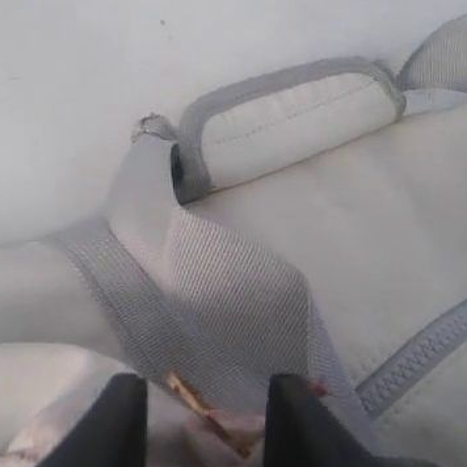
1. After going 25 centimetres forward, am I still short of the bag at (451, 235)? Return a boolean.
False
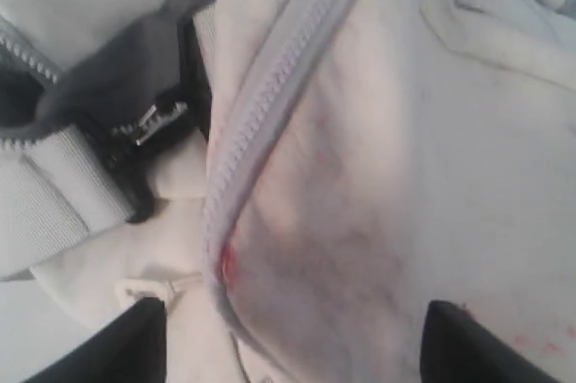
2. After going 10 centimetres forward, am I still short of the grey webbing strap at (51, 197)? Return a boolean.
False
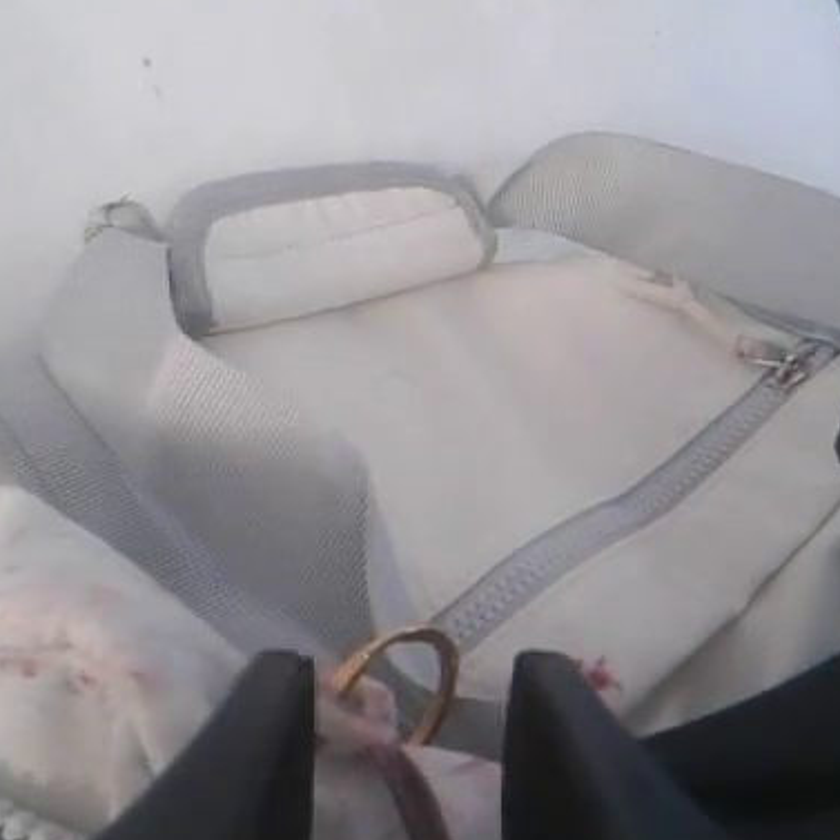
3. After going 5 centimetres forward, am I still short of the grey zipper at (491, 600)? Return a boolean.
True
